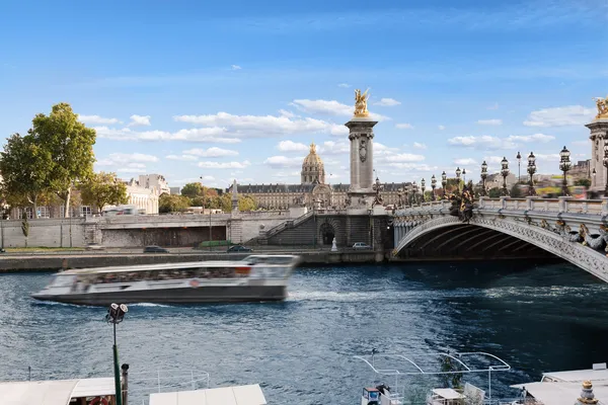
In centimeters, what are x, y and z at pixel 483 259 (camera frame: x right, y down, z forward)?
(1839, 585, 6838)

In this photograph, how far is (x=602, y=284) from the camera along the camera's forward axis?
4997 cm

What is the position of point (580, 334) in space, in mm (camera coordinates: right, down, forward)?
(13575, 6501, 32875)

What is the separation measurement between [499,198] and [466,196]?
511cm

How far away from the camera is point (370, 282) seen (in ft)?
177

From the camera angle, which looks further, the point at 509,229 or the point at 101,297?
the point at 101,297

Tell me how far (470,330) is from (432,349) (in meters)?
5.03

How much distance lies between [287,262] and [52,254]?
30.0 m

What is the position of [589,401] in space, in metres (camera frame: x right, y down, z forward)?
(5.77, 4.02, 13.52)

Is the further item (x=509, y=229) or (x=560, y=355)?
(x=509, y=229)

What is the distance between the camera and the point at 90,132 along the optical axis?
7762 centimetres

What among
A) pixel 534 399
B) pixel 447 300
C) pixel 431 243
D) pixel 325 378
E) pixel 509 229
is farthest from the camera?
pixel 431 243

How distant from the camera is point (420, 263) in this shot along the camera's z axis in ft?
224

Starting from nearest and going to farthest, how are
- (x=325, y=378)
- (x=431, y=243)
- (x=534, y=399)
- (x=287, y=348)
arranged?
1. (x=534, y=399)
2. (x=325, y=378)
3. (x=287, y=348)
4. (x=431, y=243)

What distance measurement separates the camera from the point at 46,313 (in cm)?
4162

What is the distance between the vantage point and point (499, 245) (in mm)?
67312

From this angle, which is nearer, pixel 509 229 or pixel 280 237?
pixel 509 229

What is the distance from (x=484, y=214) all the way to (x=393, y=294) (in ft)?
31.6

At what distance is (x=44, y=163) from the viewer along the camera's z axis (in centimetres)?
7325

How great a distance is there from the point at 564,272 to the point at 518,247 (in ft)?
24.5

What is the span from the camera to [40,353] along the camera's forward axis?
3064 cm

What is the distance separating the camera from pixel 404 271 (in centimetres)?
6219

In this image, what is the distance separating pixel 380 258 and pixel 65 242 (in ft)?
121
